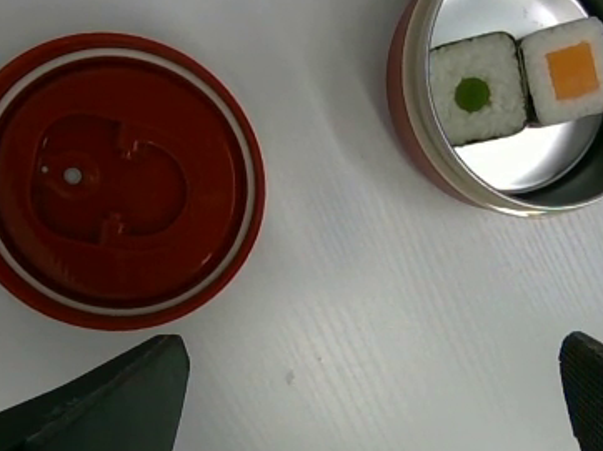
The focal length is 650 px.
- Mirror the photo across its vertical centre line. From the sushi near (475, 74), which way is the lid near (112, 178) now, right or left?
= right
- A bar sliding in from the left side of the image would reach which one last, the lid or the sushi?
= the sushi
